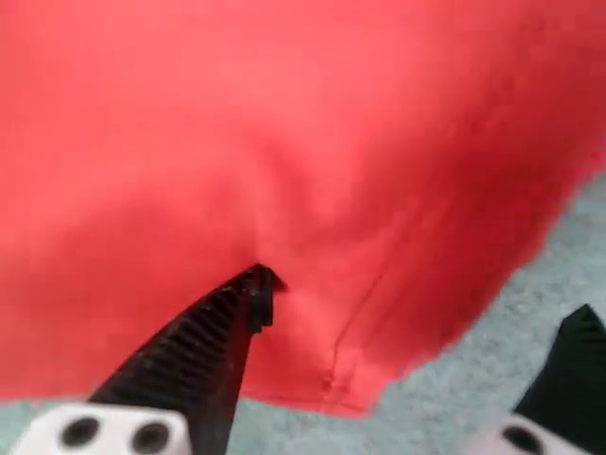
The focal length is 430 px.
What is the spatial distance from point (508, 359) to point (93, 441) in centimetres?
14.0

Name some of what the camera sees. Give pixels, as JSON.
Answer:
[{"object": "red shirt", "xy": [285, 123]}]

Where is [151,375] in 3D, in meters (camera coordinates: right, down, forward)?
(-0.029, 0.031, 0.087)

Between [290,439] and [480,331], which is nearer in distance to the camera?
[480,331]

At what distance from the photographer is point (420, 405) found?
17.0 cm

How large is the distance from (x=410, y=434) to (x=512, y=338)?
0.062 metres

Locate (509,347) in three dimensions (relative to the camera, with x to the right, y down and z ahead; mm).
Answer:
(75, 44, 153)

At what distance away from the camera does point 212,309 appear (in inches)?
4.24

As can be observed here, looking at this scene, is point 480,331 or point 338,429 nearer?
point 480,331

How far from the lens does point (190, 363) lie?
0.091 meters

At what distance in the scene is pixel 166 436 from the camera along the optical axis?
7.2 centimetres

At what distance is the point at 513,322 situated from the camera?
0.147 meters

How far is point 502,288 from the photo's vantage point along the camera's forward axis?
0.455 ft

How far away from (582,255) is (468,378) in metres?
0.061

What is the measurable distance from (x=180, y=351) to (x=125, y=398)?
0.015m

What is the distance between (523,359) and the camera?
0.156 meters

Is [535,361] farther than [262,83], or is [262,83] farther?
[535,361]

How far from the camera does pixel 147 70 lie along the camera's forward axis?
11.2 cm
